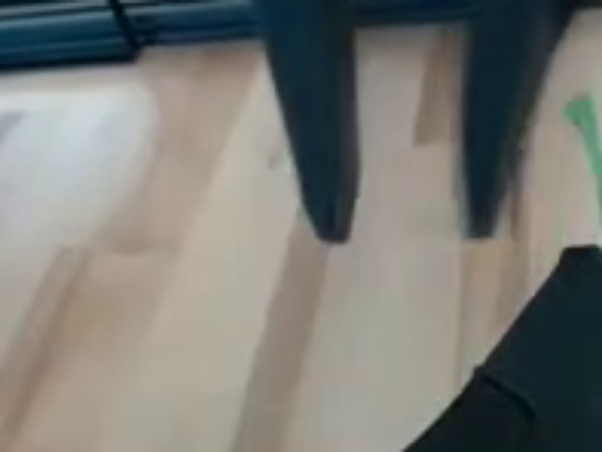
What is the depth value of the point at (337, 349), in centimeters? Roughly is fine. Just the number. 37
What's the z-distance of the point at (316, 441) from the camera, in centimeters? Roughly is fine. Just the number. 34
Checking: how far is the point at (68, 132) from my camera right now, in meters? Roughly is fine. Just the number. 0.51
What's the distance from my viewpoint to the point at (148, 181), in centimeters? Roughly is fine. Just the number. 46
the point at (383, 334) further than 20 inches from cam No.
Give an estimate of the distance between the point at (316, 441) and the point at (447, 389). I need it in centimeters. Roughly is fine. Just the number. 5
